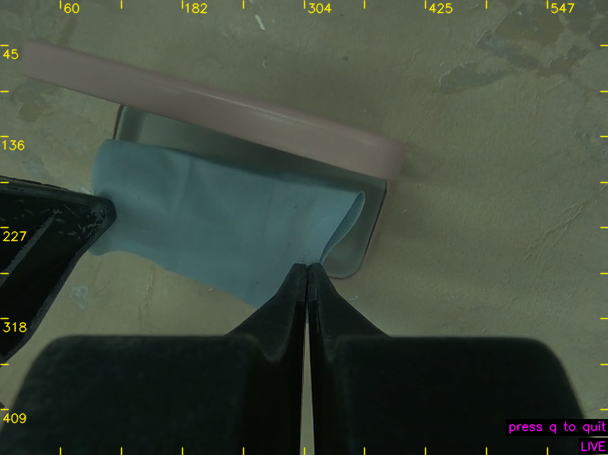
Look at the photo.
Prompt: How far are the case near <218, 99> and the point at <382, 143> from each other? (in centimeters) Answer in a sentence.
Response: The actual distance between the case near <218, 99> and the point at <382, 143> is close to 6.1 centimetres.

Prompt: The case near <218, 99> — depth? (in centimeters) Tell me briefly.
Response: The depth of the case near <218, 99> is 13.4 centimetres.

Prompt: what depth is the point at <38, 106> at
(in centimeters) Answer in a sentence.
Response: Seen from the camera, the point at <38, 106> lies at a depth of 24.2 centimetres.

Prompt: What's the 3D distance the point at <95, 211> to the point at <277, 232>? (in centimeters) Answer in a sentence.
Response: Measured in 3D, the distance from the point at <95, 211> to the point at <277, 232> is 8.2 centimetres.

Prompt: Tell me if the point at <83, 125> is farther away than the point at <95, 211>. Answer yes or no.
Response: yes

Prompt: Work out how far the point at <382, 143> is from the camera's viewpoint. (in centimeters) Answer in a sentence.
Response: Looking through the camera, the point at <382, 143> is about 12.9 centimetres away.

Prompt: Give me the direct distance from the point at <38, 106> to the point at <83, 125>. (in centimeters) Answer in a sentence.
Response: The 3D distance between the point at <38, 106> and the point at <83, 125> comes to 3.5 centimetres.

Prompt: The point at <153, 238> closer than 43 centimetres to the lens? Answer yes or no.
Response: yes

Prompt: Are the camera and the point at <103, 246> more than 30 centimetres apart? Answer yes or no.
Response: no

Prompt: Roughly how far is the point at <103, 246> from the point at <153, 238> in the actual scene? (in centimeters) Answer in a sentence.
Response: The 3D distance between the point at <103, 246> and the point at <153, 238> comes to 2.4 centimetres.

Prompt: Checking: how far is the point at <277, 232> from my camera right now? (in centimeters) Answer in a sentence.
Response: In this image, the depth of the point at <277, 232> is roughly 16.2 centimetres.

